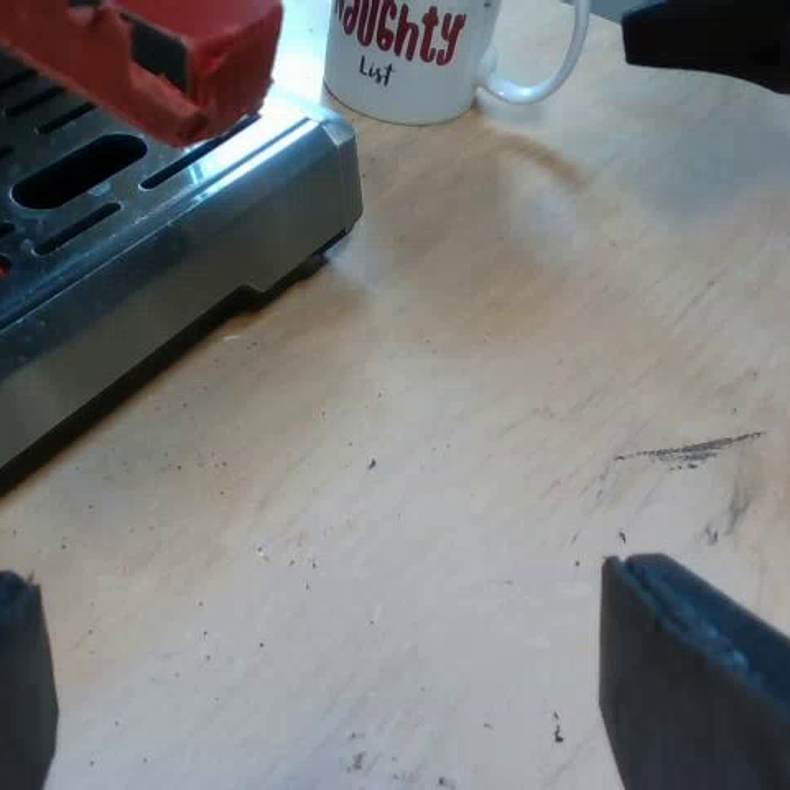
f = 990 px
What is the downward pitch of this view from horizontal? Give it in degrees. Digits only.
43
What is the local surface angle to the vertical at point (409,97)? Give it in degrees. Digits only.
7
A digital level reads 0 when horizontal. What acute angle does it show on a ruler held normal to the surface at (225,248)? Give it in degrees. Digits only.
15
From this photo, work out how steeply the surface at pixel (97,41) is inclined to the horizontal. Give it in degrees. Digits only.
85
